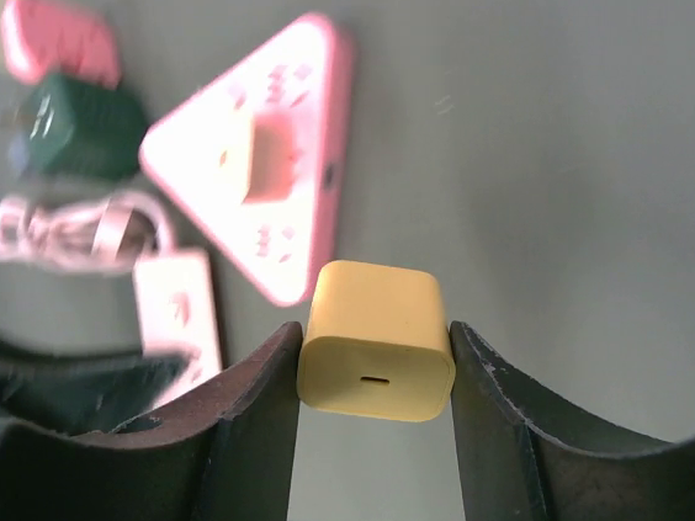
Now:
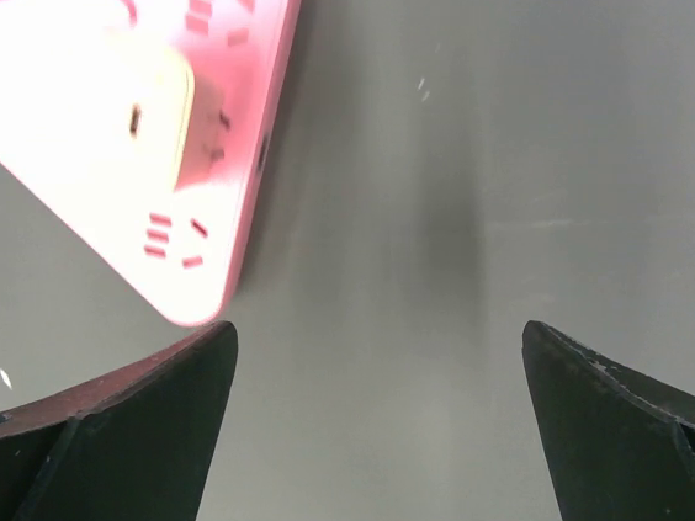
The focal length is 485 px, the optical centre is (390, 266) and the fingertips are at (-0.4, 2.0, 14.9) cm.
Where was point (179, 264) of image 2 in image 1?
[276, 260]
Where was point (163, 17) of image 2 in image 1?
[255, 99]
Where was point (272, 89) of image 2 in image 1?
[327, 128]
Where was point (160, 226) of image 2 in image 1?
[263, 236]
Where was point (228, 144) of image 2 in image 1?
[299, 172]
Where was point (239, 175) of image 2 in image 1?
[309, 192]
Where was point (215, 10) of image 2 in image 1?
[283, 86]
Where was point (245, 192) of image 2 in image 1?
[314, 204]
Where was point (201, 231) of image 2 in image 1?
[287, 236]
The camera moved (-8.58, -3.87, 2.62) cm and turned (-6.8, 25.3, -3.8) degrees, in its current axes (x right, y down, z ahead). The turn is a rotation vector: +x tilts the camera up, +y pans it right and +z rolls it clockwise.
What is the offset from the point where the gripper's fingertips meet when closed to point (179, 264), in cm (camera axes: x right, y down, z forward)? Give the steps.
In image 1: (276, 260)
Lens distortion: small
Without the rotation = (276, 260) rotated by (6.8, -25.3, 3.8) degrees = (4, 174)
Disparity in x = 4 - 179 = -175 px
Pixels from centre = 4 - 390 = -386 px
Depth = (focal length * move right - pixels from centre * move ahead) / disparity = (485 * (-8.58) - (-386) * 2.62) / (-175) = (-4161.3 - (-1011.32)) / (-175) = -3149.98 / (-175) = 18.0 cm
Right of the camera = (x - centre x) * depth / focal length = (179 - 390) * 18.0 / 485 = -7.8 cm
Down from the camera = (y - centre y) * depth / focal length = (264 - 266) * 18.0 / 485 = -0.1 cm
Offset = (right, down, depth) - fingertips = (-7.8, -0.1, 18.0) - (-0.4, 2.0, 14.9) = (-7.4, -2.1, 3.1) cm
Would the fingertips close on that exact spot? no
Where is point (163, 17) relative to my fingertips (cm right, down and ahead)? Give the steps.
In image 1: (255, 99)
Lens distortion: small
Without the rotation = (255, 99) rotated by (6.8, -25.3, 3.8) degrees = (-29, -48)
Disparity in x = -29 - 163 = -192 px
Pixels from centre = -29 - 390 = -419 px
Depth = (focal length * move right - pixels from centre * move ahead) / disparity = (485 * (-8.58) - (-419) * 2.62) / (-192) = (-4161.3 - (-1097.78)) / (-192) = -3063.52 / (-192) = 16.0 cm
Right of the camera: about -7.6 cm
Down from the camera: about -8.4 cm
Offset = (right, down, depth) - fingertips = (-7.6, -8.4, 16.0) - (-0.4, 2.0, 14.9) = (-7.2, -10.4, 1.1) cm
Would the fingertips close on that exact spot? no
